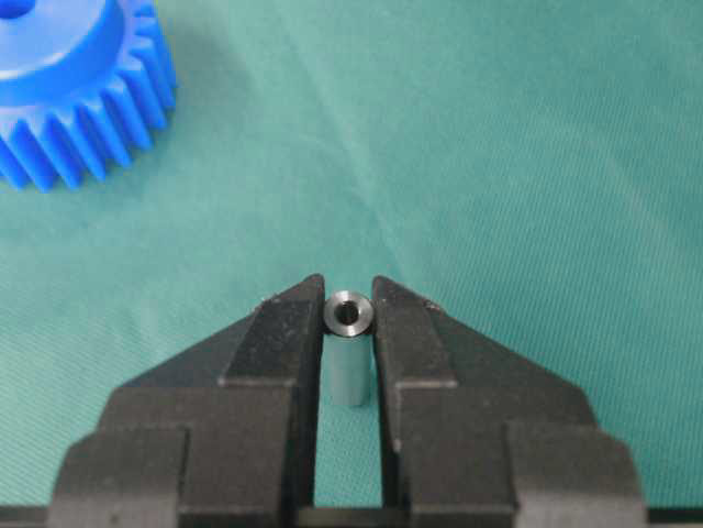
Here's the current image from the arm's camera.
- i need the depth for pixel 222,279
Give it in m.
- Approx. 0.223 metres
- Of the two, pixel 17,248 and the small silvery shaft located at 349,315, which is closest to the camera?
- The small silvery shaft located at 349,315
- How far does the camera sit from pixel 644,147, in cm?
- Approx. 24.2 centimetres
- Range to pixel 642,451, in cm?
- Approx. 19.3 centimetres
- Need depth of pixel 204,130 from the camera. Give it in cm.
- Approx. 25.0 centimetres
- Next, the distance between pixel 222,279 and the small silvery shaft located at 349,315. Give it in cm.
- Approx. 8.0 centimetres
